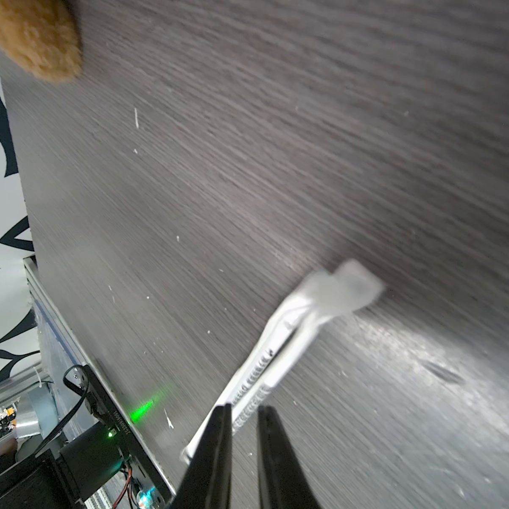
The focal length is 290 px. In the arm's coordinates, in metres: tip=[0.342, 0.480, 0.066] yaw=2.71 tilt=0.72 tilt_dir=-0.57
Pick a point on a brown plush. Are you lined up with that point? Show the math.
Brown plush: at (31, 27)
Spot straight below the gripper: (315, 351)
Gap right in the picture ≈ -0.168 m
Gap up in the picture ≈ 0.134 m
Picture right, in the arm's axes = (cos(yaw), sin(yaw)) = (cos(2.71), sin(2.71)) = (-0.908, 0.418)
Picture up, in the arm's axes = (-sin(yaw), cos(yaw)) = (-0.418, -0.908)
Move = gap right · picture right + gap up · picture up = -0.168 · (-0.908, 0.418) + 0.134 · (-0.418, -0.908) = (0.097, -0.192) m
Target = tip + move = (0.342, 0.480) + (0.097, -0.192) = (0.439, 0.288) m
Distance to move = √(0.097² + (-0.192)²) = 0.215 m
Lined up (within 0.02 m)? 0.215 ≥ 0.02, so no
